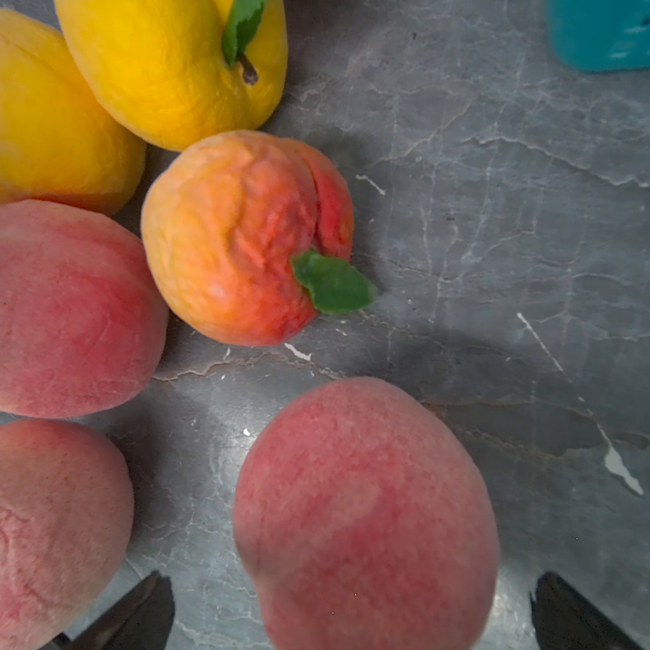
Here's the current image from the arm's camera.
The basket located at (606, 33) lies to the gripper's right.
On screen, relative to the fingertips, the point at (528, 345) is higher.
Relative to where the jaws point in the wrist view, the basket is 0.11 m up.
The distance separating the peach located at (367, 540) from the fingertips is 0.02 m.
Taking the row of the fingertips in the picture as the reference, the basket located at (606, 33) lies above it.
